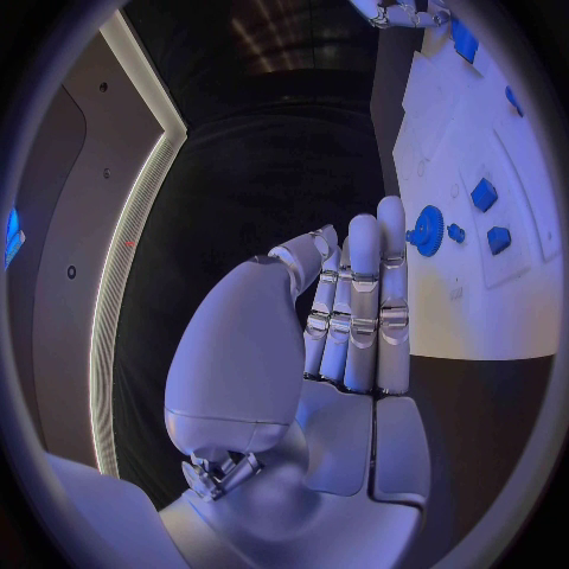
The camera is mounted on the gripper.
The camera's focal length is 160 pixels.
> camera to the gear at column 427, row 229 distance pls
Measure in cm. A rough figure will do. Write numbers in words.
seventeen centimetres
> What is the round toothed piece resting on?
It is resting on the pale tabletop.
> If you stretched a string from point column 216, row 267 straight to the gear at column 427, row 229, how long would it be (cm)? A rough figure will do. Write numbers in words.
sixty-eight centimetres
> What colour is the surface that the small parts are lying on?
The small parts are lying on a white or pale surface.
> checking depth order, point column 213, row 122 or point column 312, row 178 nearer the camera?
point column 312, row 178
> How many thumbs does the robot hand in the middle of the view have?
The hand has one thumb.
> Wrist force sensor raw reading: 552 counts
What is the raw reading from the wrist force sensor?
552 counts
